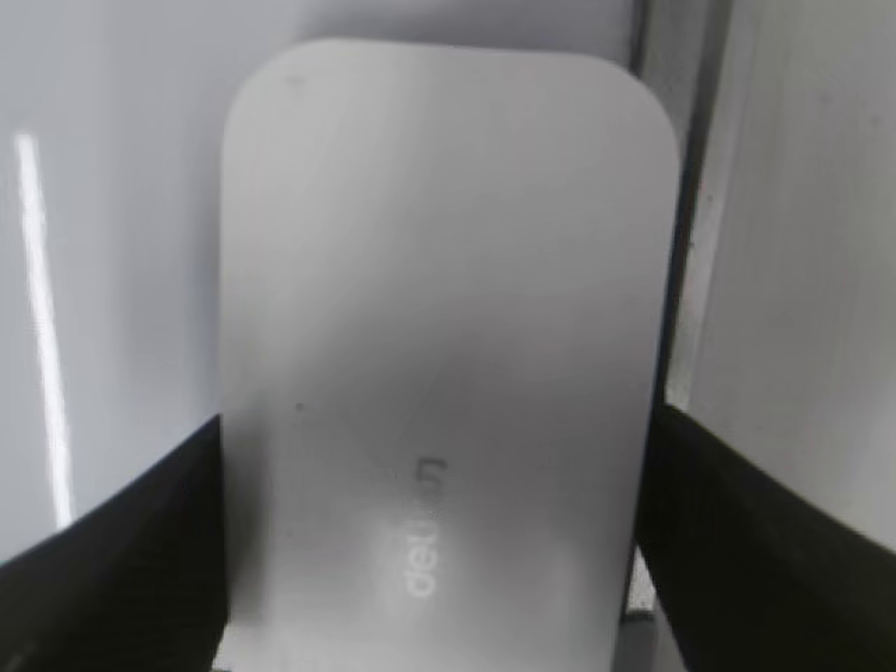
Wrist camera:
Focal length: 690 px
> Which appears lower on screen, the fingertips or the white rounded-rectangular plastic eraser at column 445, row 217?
the fingertips
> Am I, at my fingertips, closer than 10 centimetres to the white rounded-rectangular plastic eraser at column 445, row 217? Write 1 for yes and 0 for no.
1
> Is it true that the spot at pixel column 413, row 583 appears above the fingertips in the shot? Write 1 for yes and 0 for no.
0
